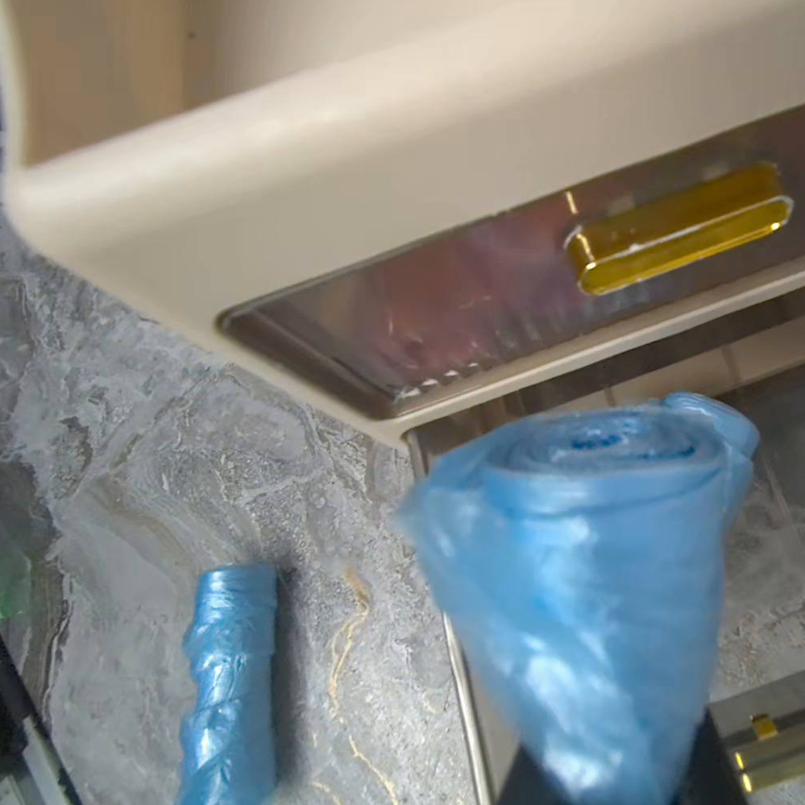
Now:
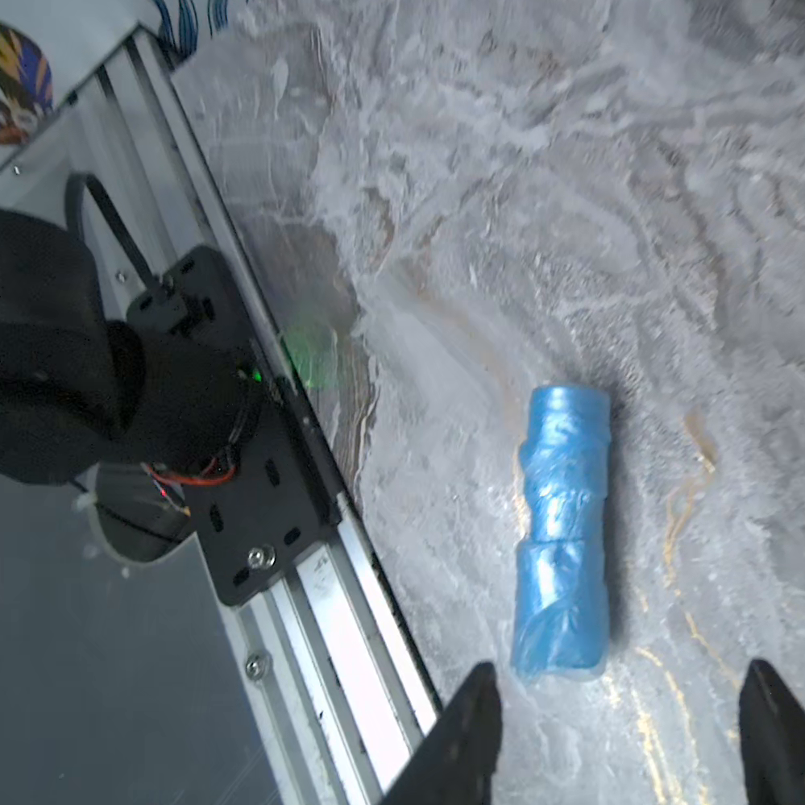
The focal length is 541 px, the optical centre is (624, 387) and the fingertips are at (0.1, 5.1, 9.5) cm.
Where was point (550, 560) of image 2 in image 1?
[207, 724]
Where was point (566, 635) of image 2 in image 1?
[220, 788]
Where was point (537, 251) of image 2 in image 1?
[222, 452]
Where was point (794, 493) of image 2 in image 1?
[428, 610]
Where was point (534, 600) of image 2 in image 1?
[192, 764]
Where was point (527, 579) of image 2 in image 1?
[186, 747]
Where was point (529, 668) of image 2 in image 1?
out of view
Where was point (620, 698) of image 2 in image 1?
out of view
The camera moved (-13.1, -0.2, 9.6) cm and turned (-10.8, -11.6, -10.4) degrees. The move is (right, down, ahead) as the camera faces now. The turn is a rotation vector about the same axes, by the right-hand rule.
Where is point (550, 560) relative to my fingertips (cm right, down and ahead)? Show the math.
Same point in image 1: (207, 724)
Lens distortion: small
With the camera's turn undone = (207, 724) rotated by (10.8, 11.6, 10.4) degrees = (348, 512)
Parallax in x = 348 - 550 = -202 px
Pixels from centre = 348 - 624 = -276 px
Depth = (focal length × move right - pixels from centre × move ahead) / parallax = (541 × (-13.1) - (-276) × 9.6) / (-202) = (-7087.1 - (-2649.6)) / (-202) = -4437.5 / (-202) = 22.0 cm
Right of the camera ≈ -3.0 cm
Down from the camera ≈ 6.6 cm
From the fingertips = (right, down, depth) - fingertips = (-3.0, 6.6, 22.0) - (0.1, 5.1, 9.5) = (-3.1, 1.5, 12.5) cm
If I closed now, would that point be between the fingertips? no
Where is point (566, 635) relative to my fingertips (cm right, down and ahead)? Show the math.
Same point in image 1: (220, 788)
Lens distortion: small
With the camera's turn undone = (220, 788) rotated by (10.8, 11.6, 10.4) degrees = (355, 561)
Parallax in x = 355 - 566 = -211 px
Pixels from centre = 355 - 624 = -269 px
Depth = (focal length × move right - pixels from centre × move ahead) / parallax = (541 × (-13.1) - (-269) × 9.6) / (-211) = (-7087.1 - (-2582.4)) / (-211) = -4504.7 / (-211) = 21.3 cm
Right of the camera ≈ -2.3 cm
Down from the camera ≈ 9.2 cm
From the fingertips = (right, down, depth) - fingertips = (-2.3, 9.2, 21.3) - (0.1, 5.1, 9.5) = (-2.4, 4.1, 11.8) cm
If I closed now, would that point be between the fingertips? no
